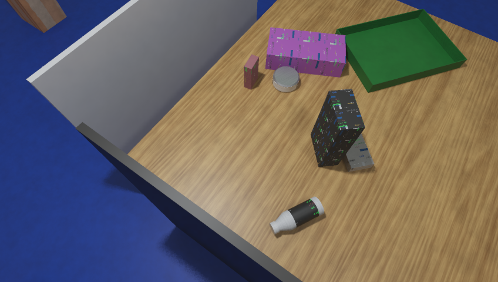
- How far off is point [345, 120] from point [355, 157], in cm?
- 20.6 cm
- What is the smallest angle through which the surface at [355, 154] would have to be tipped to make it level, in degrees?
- 0 deg
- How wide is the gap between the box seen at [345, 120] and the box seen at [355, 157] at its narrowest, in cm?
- 1.6 cm
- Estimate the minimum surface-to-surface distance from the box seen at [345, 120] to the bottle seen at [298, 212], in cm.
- 9.8 cm
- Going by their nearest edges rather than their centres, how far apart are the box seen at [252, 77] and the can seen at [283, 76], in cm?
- 4.9 cm
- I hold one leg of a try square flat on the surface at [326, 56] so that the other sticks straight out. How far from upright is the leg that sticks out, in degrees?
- 0 deg
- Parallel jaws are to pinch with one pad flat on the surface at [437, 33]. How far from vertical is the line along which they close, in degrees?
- 90 deg
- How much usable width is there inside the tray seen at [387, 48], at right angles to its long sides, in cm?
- 25.2 cm
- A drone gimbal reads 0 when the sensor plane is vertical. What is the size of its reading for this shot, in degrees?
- 63 deg
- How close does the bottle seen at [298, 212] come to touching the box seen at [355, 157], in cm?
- 13.6 cm
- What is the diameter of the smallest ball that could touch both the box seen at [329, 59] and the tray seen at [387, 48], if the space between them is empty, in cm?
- 0.7 cm
